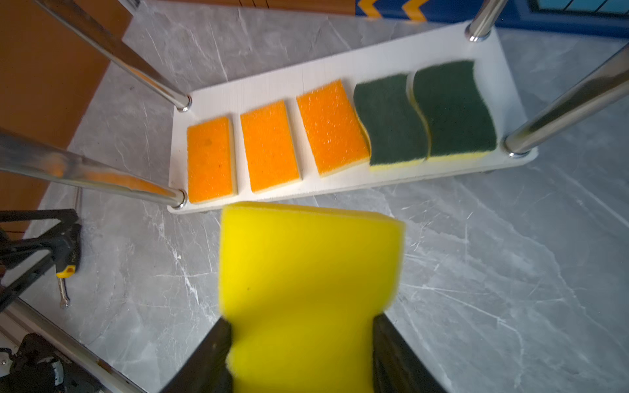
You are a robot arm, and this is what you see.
Q: i wonder if the orange sponge at (337, 141) is wider than 30mm
Answer yes or no.
A: Yes.
Q: How long would the orange sponge at (337, 141) be if I held it up to a ruler? Measure in mm.
A: 114mm.
Q: How far does the orange sponge at (337, 141) lie from the point of view of this shot? Measure in mm.
A: 289mm.
Q: At what distance from the camera does the yellow foam sponge at (311, 264) appear? Measure in mm.
A: 86mm.
